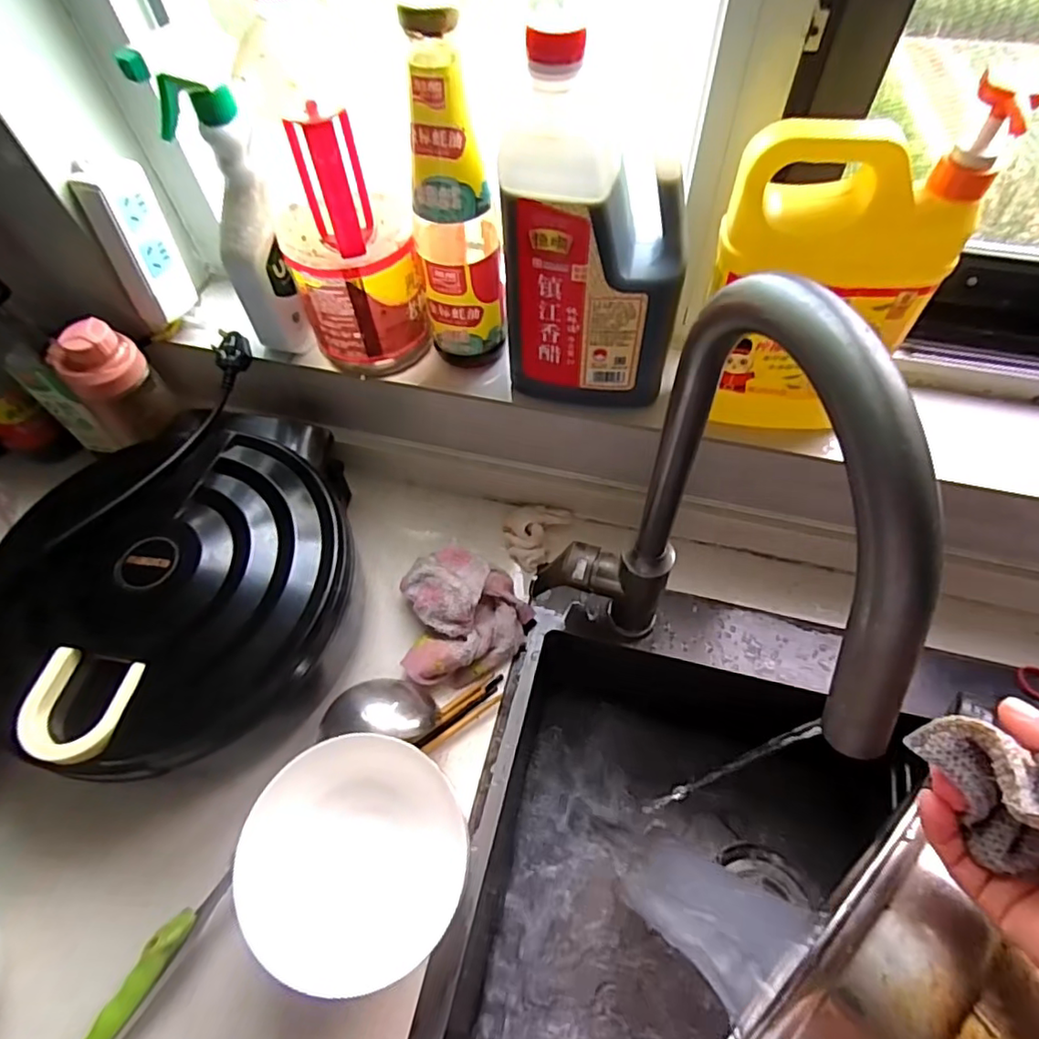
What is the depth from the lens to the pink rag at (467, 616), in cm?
53.7
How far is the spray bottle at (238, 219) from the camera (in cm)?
47.8
